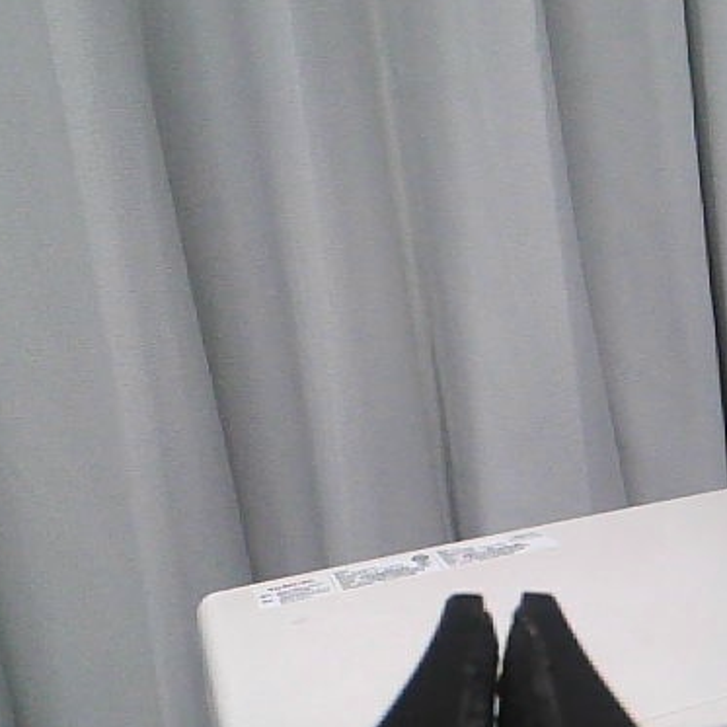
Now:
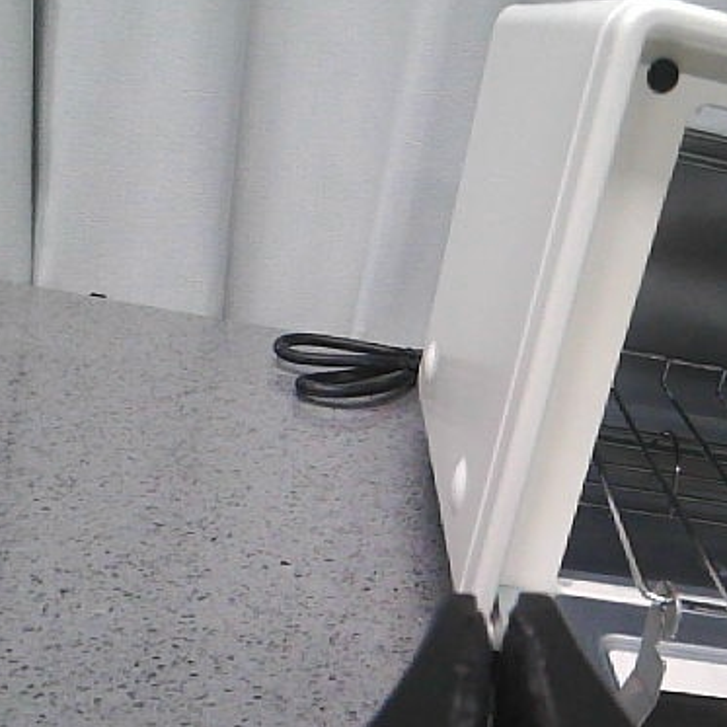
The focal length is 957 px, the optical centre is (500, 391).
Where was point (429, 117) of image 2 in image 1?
[181, 605]
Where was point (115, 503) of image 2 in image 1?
out of view
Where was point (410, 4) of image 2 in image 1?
[131, 518]
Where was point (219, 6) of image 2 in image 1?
out of view
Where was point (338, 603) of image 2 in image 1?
out of view
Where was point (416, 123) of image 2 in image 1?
[170, 615]
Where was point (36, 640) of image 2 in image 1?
out of view
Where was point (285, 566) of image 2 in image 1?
out of view
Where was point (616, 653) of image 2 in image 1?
out of view
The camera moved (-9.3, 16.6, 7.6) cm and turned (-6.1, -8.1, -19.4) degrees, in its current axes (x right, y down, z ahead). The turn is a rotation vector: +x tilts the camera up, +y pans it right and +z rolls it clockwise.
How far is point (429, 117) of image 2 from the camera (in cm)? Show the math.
In image 1: (181, 605)
Lens distortion: small
Corrected for the turn = (181, 605) rotated by (6.1, 8.1, 19.4) degrees = (293, 406)
Parallax in y = 406 - 117 = 289 px
Pixels from centre = 406 - 391 = 15 px
Depth = (focal length * move down - pixels from centre * move ahead) / parallax = (957 * 16.6 - 15 * 7.6) / 289 = (15886.2 - 114) / 289 = 15772.2 / 289 = 54.6 cm
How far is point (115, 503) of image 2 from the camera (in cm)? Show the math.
In image 1: out of view, so can't triangulate
Estimated depth: about 36.1 cm
